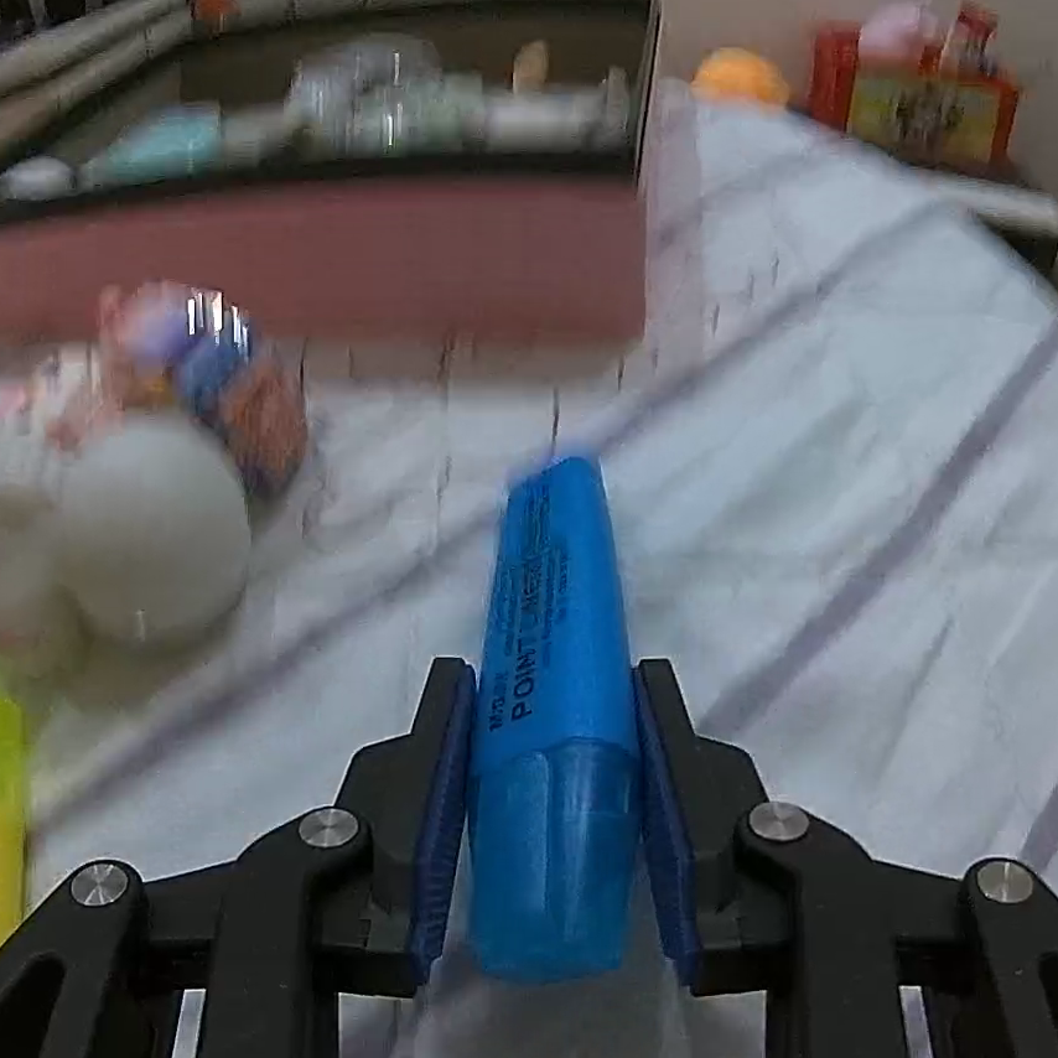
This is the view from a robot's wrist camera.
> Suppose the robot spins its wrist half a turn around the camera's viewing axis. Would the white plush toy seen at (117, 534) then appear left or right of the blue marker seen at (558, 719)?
right
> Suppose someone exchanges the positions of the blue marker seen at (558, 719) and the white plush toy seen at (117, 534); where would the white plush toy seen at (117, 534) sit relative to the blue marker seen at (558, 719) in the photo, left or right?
right
